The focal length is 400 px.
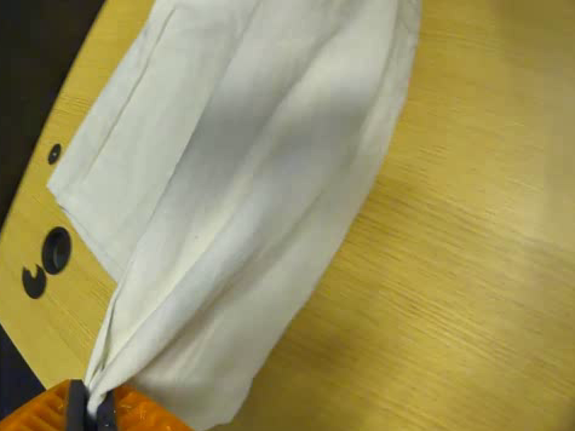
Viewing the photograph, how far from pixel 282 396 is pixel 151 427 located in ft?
0.521

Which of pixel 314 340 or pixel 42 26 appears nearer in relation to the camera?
pixel 314 340

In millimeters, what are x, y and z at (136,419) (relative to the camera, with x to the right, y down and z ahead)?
(-38, 71, 97)

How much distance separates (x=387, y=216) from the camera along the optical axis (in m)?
0.242

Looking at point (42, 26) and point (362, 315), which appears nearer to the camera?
point (362, 315)

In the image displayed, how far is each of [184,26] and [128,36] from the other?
0.307ft

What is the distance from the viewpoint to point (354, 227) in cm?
24.8

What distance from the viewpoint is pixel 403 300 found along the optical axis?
227mm

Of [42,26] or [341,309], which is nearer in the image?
[341,309]

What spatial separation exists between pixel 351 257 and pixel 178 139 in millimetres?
174

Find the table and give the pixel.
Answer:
(510, 253)

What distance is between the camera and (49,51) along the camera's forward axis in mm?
351

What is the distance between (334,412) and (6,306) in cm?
39.1

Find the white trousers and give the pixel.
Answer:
(256, 119)

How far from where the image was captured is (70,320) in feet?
1.024

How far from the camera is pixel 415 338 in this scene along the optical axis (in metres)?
0.218

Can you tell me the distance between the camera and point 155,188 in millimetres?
298

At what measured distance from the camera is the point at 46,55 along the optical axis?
0.352 metres

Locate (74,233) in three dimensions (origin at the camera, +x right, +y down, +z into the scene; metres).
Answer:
(-0.208, 0.021, 0.339)
